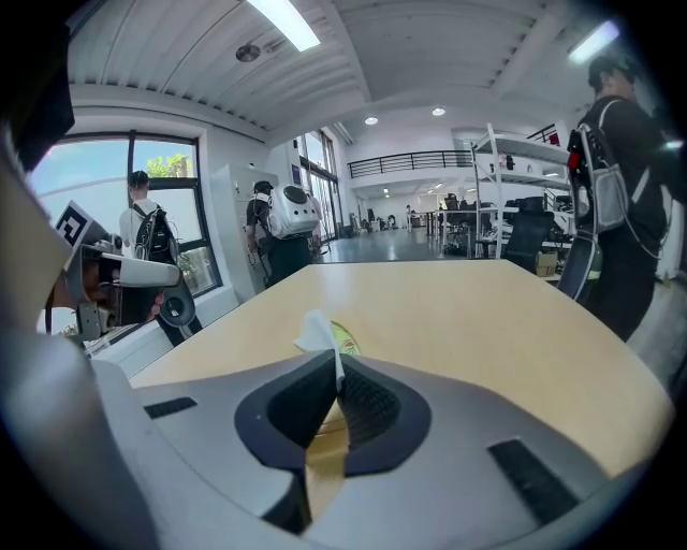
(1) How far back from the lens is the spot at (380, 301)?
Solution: That's 16.6 inches.
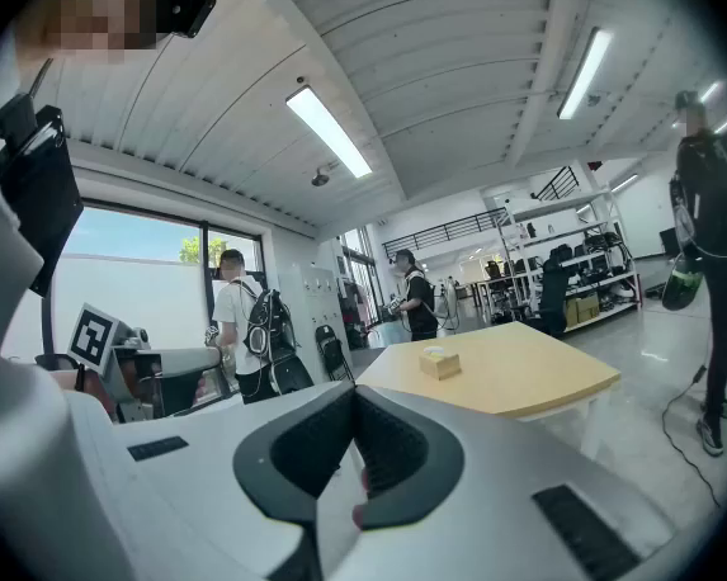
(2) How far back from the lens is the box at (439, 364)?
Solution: That's 28.3 inches.
